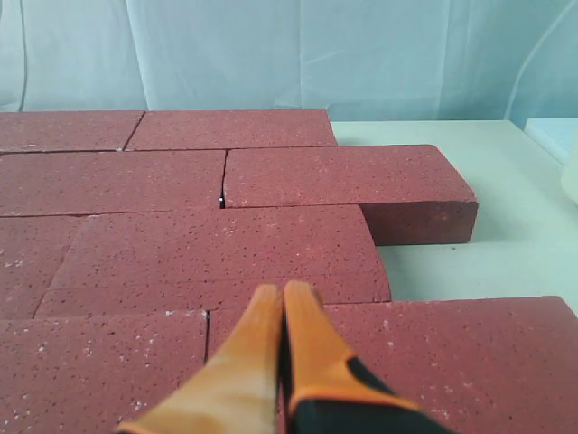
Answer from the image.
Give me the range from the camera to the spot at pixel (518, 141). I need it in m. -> 0.633 metres
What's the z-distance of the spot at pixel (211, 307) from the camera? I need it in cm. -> 29.7 centimetres
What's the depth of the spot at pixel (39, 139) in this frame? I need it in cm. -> 50.9 centimetres
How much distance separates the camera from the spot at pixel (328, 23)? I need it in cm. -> 63.7 centimetres
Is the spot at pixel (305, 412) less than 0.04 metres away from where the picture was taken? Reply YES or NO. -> NO
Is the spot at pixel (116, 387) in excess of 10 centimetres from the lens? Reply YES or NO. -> YES
